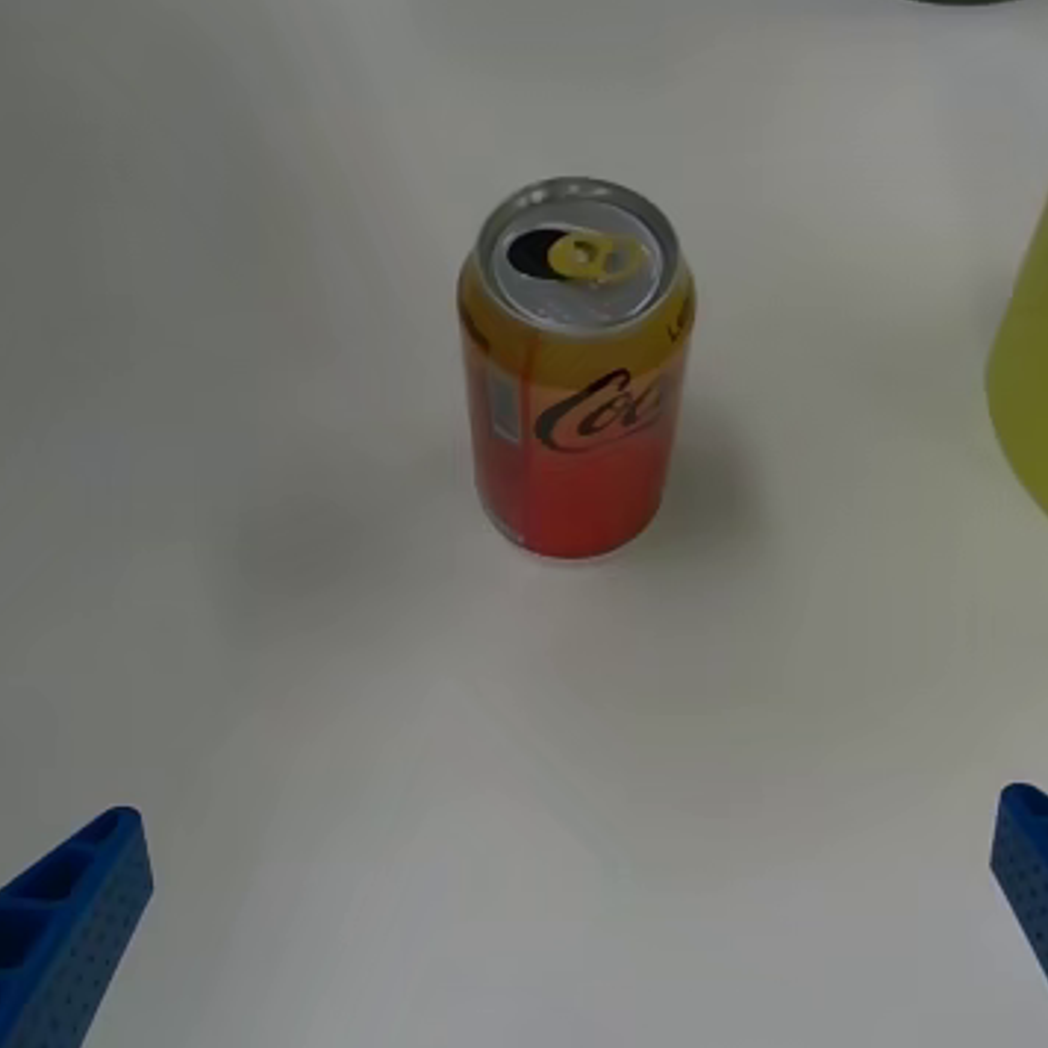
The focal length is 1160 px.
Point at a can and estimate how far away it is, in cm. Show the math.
Pixel: (575, 369)
Endpoints: (466, 367), (684, 367)
Span in pixels = 684 − 466 = 218 px
True span ≈ 6.0 cm
Distance from the camera = focal length × true span / span in pixels = 1160 × 6.0 / 218 = 31.9 cm
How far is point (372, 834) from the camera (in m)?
0.344
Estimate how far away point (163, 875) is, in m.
0.331
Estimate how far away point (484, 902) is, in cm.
33.6
